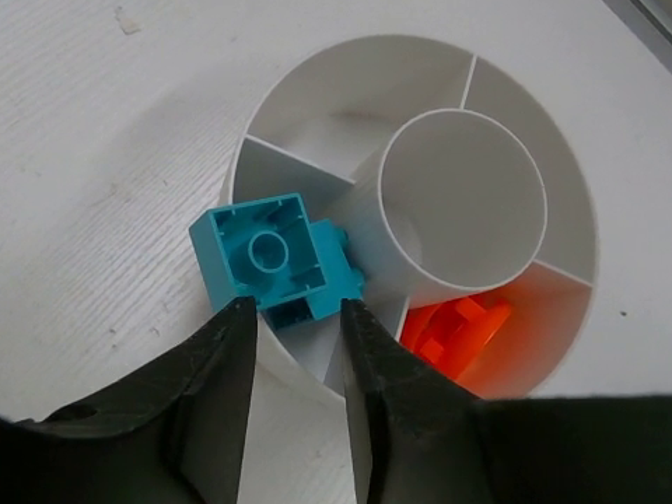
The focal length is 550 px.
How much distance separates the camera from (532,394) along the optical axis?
20.1 cm

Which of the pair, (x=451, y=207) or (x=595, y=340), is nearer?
(x=451, y=207)

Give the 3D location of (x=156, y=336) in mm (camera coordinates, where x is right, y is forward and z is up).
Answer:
(-84, 251, -39)

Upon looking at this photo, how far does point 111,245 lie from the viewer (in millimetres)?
253

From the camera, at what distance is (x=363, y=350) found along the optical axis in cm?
10.3

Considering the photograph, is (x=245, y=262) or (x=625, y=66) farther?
(x=625, y=66)

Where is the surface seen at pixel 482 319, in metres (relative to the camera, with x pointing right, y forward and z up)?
(0.061, 0.233, -0.029)

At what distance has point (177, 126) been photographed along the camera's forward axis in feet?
0.899

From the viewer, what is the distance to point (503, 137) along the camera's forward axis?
0.616 feet

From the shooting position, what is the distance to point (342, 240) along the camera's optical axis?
7.46 inches

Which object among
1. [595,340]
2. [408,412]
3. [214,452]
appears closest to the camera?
[408,412]

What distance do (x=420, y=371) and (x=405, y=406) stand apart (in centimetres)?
1.8

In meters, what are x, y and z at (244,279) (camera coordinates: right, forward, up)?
(-0.028, 0.168, -0.008)

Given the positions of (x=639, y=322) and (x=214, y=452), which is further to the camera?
(x=639, y=322)

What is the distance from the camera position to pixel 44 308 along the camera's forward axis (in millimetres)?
239

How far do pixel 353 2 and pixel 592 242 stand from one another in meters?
0.199

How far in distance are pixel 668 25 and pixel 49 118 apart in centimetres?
44.7

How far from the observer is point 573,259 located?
0.729ft

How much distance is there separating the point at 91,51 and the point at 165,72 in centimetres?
3.7

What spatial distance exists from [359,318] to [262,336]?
0.209ft

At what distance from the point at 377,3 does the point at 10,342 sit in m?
0.269

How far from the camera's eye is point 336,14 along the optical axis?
1.039 ft

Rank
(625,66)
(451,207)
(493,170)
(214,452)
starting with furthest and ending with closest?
(625,66) → (451,207) → (493,170) → (214,452)
